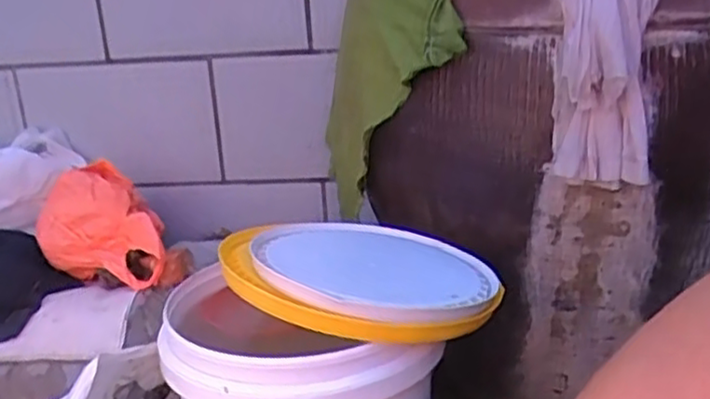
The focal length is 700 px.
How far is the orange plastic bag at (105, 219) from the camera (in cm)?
124.8
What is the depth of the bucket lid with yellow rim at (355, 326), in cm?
75.6
